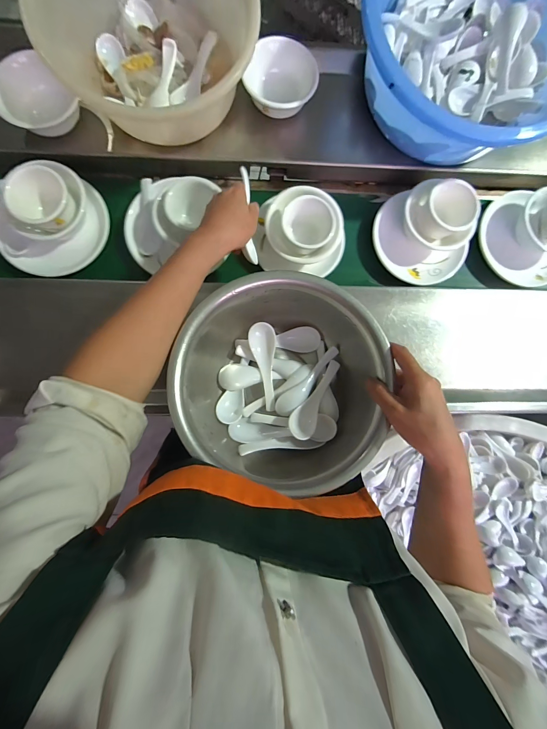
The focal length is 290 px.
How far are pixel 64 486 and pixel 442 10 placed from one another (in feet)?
2.474

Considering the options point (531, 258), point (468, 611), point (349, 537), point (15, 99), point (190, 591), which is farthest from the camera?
point (531, 258)

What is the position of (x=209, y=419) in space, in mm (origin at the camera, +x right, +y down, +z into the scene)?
(-81, 69, 367)

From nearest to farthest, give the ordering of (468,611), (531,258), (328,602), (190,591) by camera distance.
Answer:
(190,591) → (328,602) → (468,611) → (531,258)

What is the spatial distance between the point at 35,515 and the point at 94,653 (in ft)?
0.292

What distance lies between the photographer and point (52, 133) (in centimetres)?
42.0

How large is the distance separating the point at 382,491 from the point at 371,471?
0.069m

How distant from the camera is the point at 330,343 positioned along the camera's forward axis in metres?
0.410

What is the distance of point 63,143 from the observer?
444mm

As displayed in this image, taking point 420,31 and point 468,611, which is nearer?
point 468,611

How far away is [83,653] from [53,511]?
0.086 meters

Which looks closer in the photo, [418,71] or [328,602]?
[328,602]

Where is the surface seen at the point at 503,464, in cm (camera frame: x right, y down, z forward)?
(48.3, 21.0, 60.8)

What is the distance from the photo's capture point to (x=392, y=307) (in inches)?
17.67

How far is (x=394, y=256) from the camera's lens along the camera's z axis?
0.487 metres

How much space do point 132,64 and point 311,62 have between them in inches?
10.08

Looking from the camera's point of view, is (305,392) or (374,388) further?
(305,392)

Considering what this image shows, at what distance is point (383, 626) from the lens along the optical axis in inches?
7.20

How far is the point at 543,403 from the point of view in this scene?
0.464 metres

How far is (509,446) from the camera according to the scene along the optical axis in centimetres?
63.3

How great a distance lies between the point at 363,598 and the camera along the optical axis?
198 millimetres

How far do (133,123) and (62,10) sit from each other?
0.413ft

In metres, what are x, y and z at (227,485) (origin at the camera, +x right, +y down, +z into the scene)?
(-0.040, 0.105, 0.252)
